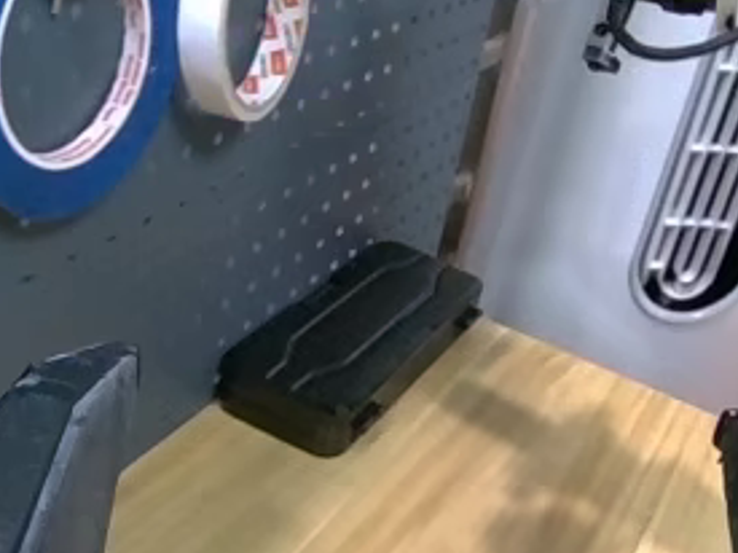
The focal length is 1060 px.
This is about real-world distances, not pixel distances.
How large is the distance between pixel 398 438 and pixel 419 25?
253 mm

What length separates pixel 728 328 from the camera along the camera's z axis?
41.18 inches

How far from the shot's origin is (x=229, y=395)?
560mm

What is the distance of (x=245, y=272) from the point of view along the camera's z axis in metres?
0.54

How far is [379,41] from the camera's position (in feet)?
2.00

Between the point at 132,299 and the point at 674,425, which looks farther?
the point at 674,425

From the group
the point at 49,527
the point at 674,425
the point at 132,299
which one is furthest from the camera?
the point at 674,425

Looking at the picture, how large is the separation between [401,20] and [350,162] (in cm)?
8.8

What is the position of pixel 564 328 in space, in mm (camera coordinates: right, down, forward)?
(206, 57, 1126)

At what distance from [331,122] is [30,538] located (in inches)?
19.92

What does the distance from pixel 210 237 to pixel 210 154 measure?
4.2 centimetres

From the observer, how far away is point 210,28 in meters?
0.41

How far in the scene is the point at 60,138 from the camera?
1.263 ft

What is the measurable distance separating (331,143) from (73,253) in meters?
0.21

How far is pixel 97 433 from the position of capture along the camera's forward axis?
0.11 m

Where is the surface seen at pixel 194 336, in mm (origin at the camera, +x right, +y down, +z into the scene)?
(-87, 30, 518)

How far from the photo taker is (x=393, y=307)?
0.63 meters

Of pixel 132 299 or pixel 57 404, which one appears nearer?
pixel 57 404

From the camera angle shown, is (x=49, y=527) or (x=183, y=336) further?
(x=183, y=336)

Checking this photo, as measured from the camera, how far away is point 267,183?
21.16 inches

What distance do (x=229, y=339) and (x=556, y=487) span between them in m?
0.19

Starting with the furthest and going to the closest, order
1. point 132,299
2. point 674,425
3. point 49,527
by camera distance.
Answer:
point 674,425 → point 132,299 → point 49,527

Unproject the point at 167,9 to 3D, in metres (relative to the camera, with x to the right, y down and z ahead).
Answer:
(-0.077, -0.100, 0.407)
